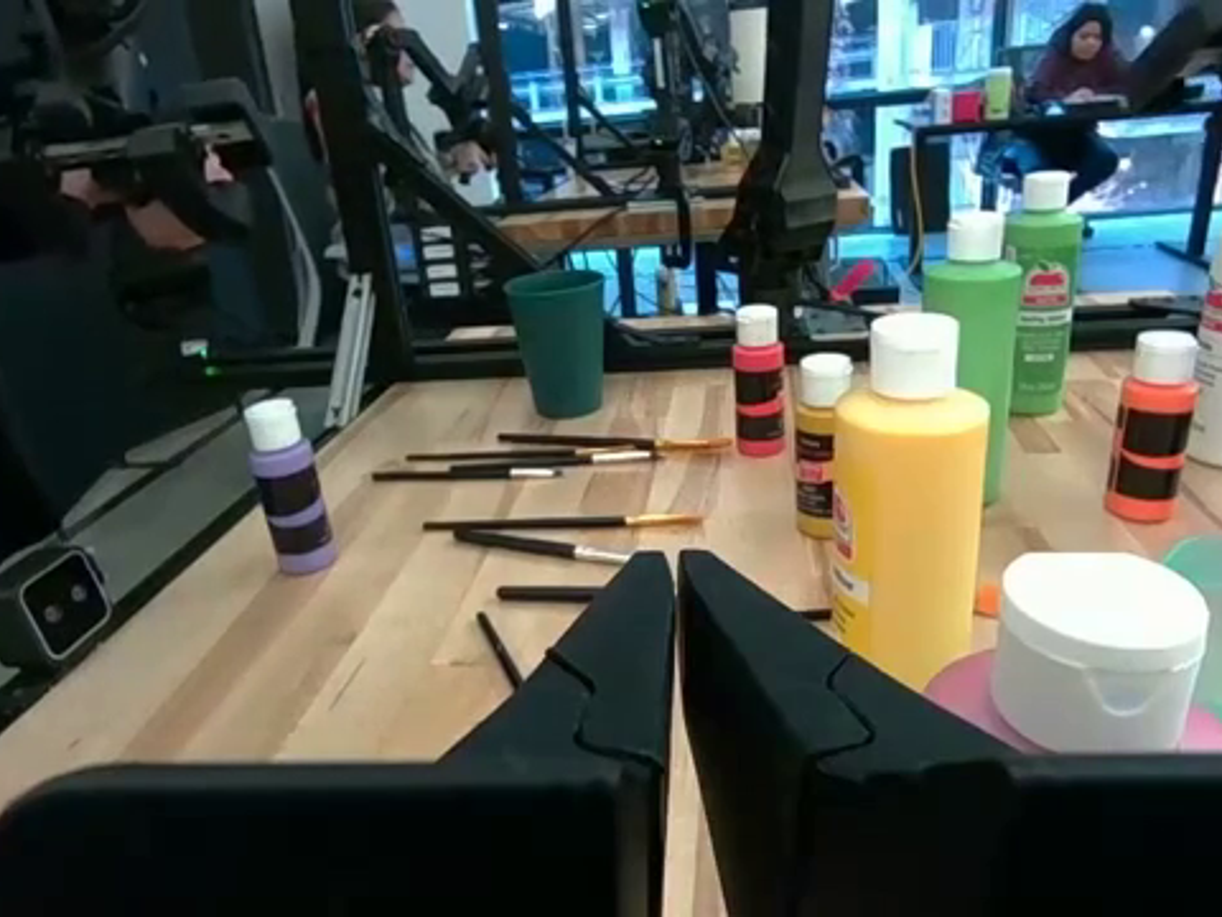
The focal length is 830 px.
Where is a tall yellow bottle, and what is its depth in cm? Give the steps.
Location: (910, 424)
Endpoints: (835, 495), (982, 505)
Apparent span = sqrt((982 - 835)^2 + (505 - 495)^2) = 147 px
Actual span: about 4.7 cm
Distance from the camera = focal length * actual span / apparent span = 830 * 4.7 / 147 = 26.5 cm
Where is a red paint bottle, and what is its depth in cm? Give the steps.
Location: (757, 355)
Endpoints: (756, 306), (762, 456)
Apparent span = sqrt((762 - 756)^2 + (456 - 306)^2) = 150 px
Actual span: about 10.3 cm
Distance from the camera = focal length * actual span / apparent span = 830 * 10.3 / 150 = 57.0 cm
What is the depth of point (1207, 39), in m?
0.321
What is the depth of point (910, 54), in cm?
369.1
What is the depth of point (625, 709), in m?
0.066
